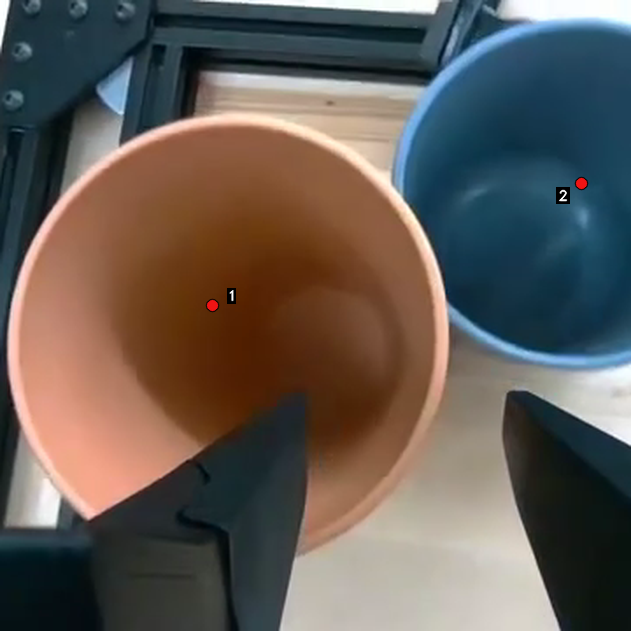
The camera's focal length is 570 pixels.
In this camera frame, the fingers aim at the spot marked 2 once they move up.
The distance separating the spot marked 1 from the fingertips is 9 centimeters.
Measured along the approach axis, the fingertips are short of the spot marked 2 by 12 centimeters.
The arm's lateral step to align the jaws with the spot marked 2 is 7 centimeters right.
